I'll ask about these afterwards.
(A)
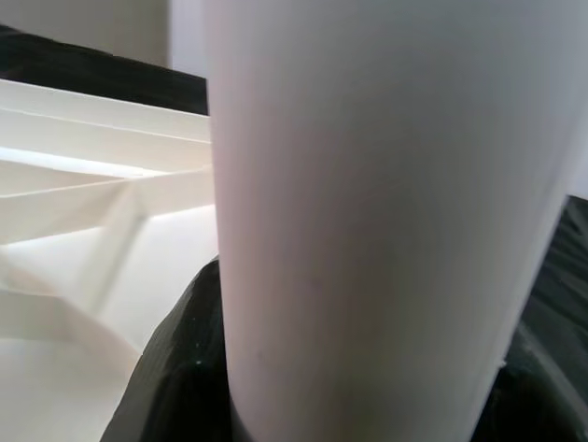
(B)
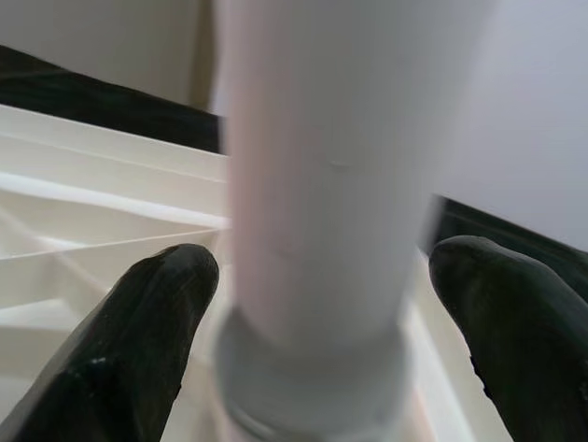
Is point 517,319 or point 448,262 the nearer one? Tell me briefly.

Going with point 517,319.

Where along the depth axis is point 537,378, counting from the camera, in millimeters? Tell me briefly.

63 millimetres, roughly.

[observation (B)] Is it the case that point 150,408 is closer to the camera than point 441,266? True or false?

True

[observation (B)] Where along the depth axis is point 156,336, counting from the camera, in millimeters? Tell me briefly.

Close to 66 millimetres.

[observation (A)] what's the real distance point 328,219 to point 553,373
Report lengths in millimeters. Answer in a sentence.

They're about 48 millimetres apart.

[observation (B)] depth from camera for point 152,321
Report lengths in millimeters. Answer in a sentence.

That's 67 millimetres.

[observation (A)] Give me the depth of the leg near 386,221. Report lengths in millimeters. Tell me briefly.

46 millimetres, roughly.

